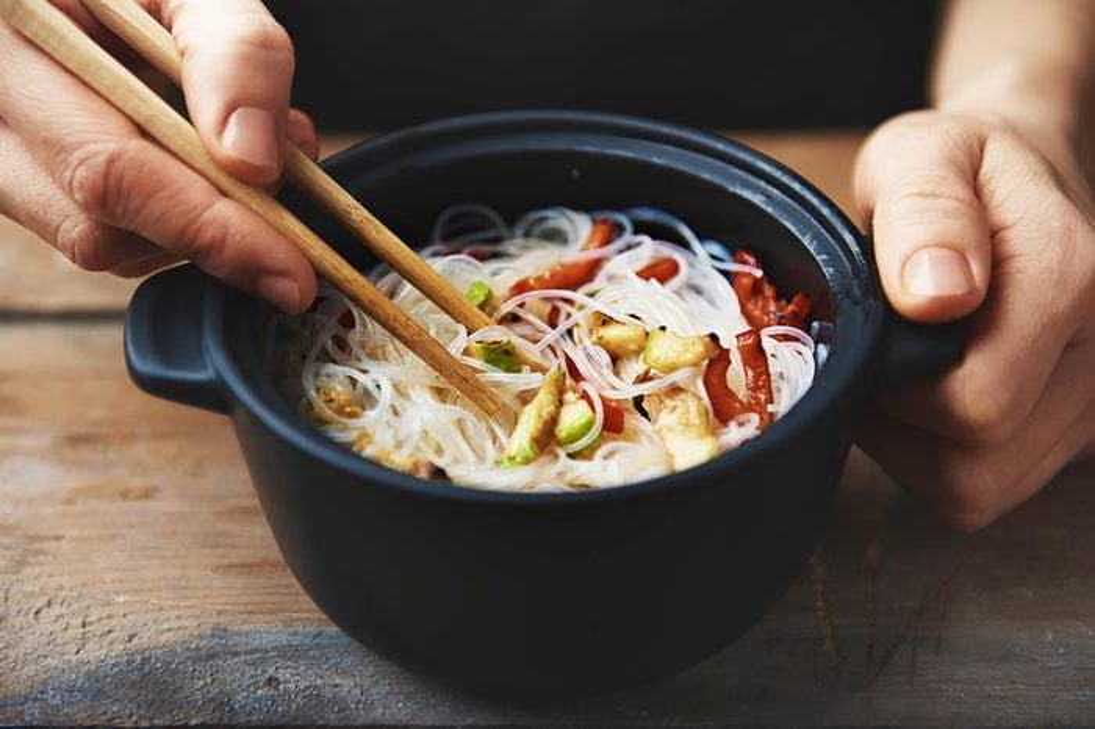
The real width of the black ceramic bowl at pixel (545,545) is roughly 14.9 cm.
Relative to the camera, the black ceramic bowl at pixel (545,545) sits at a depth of 35.4 cm.
